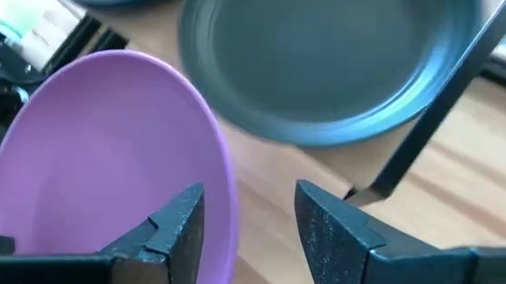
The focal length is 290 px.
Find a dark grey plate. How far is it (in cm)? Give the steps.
Pixel: (320, 57)
Edges: (184, 63), (455, 63)
Size in pixels = 455 - 184 = 271 px
Actual size: about 17.0 cm
Depth = focal length * actual size / size in pixels = 290 * 17.0 / 271 = 18.2 cm
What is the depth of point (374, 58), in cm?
18.9
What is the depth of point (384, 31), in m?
0.191
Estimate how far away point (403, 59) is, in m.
0.183
